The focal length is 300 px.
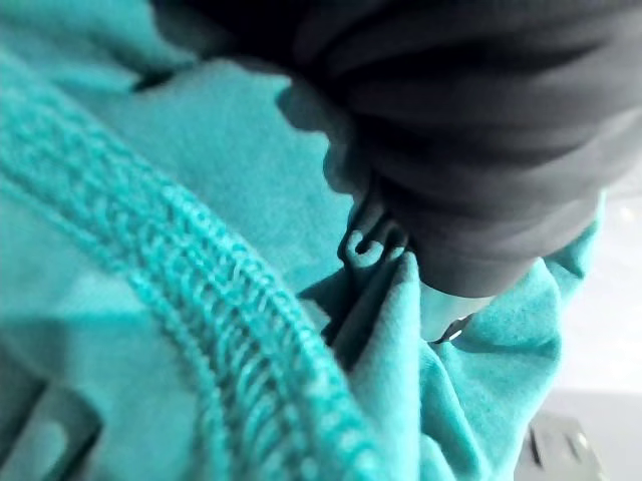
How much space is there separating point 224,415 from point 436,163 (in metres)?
0.085

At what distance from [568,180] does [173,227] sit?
0.350 ft

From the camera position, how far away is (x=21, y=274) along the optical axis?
6.4 cm

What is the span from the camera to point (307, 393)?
7.0 cm

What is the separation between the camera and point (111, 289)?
0.075 metres

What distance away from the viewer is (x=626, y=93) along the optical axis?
0.067 meters

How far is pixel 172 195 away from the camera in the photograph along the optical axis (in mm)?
75

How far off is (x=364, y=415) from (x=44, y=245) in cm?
9.0

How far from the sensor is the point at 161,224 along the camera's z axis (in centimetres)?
7.5

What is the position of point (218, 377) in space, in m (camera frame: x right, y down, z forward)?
(-0.027, 0.032, 0.075)

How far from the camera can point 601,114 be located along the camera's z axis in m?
0.086

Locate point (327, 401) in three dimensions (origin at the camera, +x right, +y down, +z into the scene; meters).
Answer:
(0.000, 0.035, 0.069)

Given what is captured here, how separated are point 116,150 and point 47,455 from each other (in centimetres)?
6.9

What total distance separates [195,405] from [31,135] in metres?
0.072

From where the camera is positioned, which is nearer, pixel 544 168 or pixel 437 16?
pixel 437 16

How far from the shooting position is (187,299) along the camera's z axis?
0.079m

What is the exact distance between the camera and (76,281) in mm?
71

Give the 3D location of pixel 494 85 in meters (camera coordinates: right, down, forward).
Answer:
(0.044, -0.043, 0.080)

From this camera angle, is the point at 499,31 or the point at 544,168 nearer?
the point at 499,31

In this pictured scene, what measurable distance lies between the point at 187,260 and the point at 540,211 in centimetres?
10.2
